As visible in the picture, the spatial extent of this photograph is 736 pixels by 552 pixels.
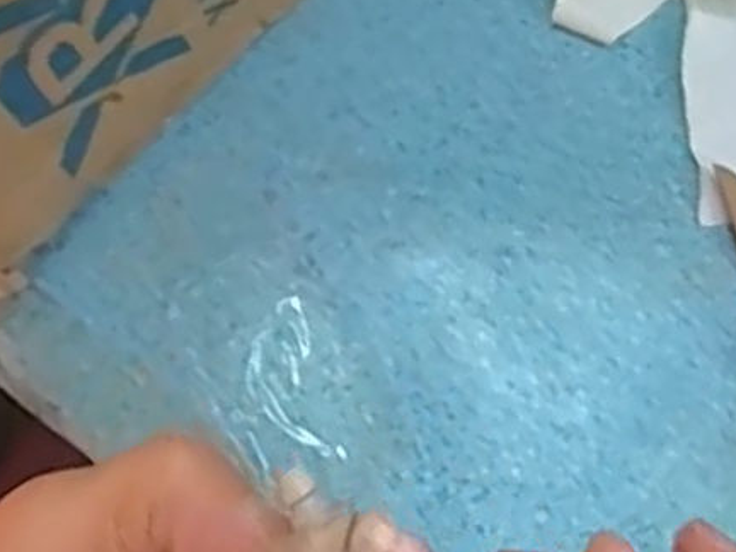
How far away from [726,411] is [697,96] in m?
0.099

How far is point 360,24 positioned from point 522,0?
53mm

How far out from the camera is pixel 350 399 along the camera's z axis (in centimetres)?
33.0

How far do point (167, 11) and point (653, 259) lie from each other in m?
0.154

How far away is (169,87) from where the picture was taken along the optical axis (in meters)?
0.343

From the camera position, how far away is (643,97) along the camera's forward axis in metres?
0.349

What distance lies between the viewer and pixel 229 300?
0.342 meters

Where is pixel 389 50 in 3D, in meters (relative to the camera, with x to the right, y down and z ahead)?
(0.008, -0.073, 0.365)

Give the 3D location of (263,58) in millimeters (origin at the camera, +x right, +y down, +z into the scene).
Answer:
(-32, -69, 366)

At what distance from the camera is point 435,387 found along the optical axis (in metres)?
0.327

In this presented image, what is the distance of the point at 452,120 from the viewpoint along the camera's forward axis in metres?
0.354

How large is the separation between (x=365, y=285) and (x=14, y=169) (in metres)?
0.099

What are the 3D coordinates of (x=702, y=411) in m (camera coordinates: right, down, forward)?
(0.095, 0.039, 0.316)

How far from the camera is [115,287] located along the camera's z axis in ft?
1.150

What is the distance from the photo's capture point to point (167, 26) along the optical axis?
12.70 inches

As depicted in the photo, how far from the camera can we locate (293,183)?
1.155ft
